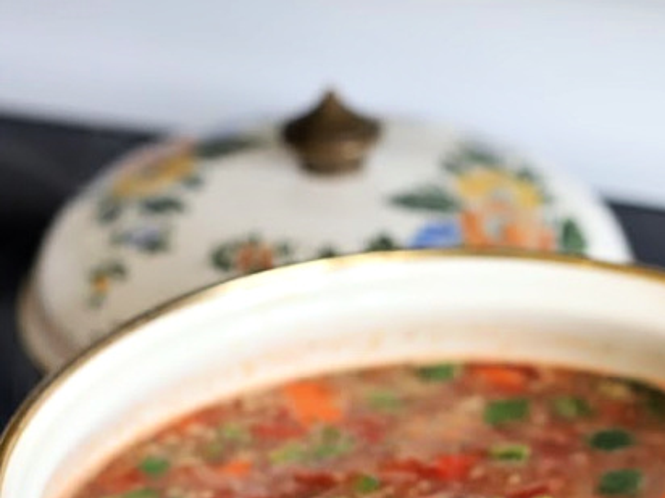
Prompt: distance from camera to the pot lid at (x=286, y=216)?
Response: I'd estimate 0.850 m.

